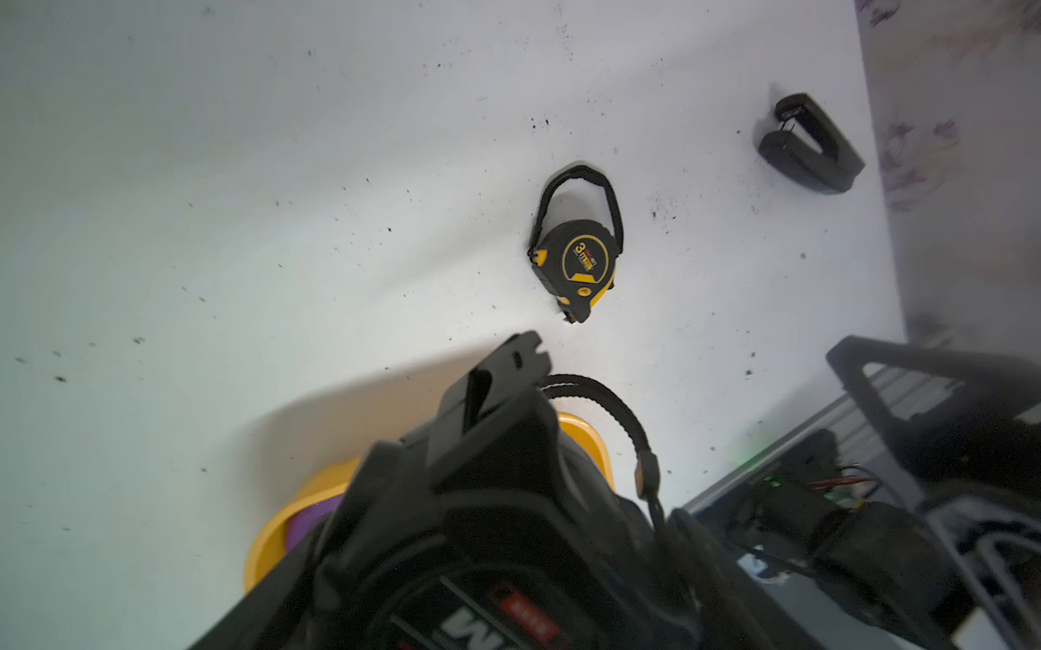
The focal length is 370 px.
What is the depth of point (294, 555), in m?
0.07
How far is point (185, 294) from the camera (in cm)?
24.3
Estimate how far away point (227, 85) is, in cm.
23.6
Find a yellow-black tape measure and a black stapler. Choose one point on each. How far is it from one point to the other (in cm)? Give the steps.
Yellow-black tape measure: pixel (576, 253), depth ≈ 27.9 cm
Black stapler: pixel (826, 170), depth ≈ 34.3 cm
Offset across the image ≈ 26.0 cm
Depth offset = 34.3 − 27.9 = 6.4 cm
Distance = √(offset across the image² + depth offset²) = √(26.0² + 6.4²) = 26.8 cm
